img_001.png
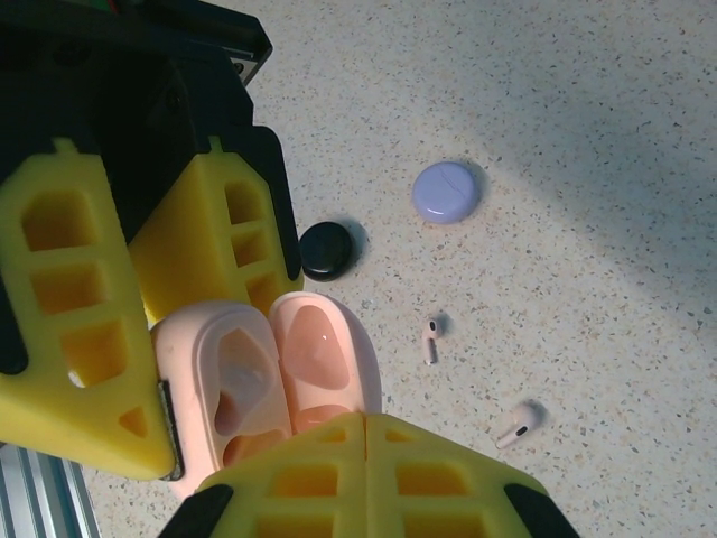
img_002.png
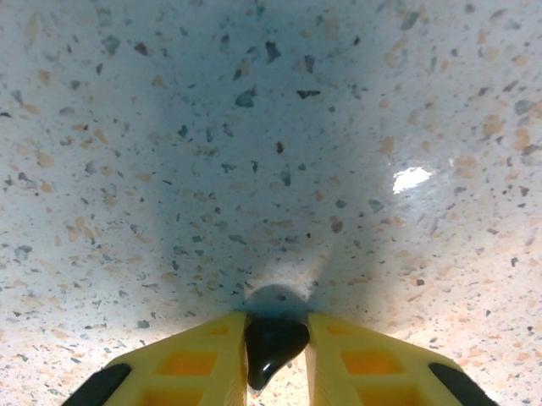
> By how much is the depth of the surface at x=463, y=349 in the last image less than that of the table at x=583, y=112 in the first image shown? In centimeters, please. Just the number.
23.9
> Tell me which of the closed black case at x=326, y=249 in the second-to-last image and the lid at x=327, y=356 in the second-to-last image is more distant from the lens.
closed black case
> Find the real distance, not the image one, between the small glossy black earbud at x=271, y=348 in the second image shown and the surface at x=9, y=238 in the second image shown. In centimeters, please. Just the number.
7.1
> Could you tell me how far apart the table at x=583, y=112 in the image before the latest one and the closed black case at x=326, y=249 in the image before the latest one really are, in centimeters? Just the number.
22.2
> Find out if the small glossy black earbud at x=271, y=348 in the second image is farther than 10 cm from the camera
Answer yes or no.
no
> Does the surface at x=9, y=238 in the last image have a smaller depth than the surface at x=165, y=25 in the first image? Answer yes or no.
yes
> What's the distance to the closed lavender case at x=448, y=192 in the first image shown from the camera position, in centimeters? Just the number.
32.3
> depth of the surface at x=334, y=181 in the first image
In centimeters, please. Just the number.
38.4
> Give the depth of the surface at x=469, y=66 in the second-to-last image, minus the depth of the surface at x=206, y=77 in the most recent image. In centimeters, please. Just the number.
31.4
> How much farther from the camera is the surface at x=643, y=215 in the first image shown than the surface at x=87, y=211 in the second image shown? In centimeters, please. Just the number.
21.7
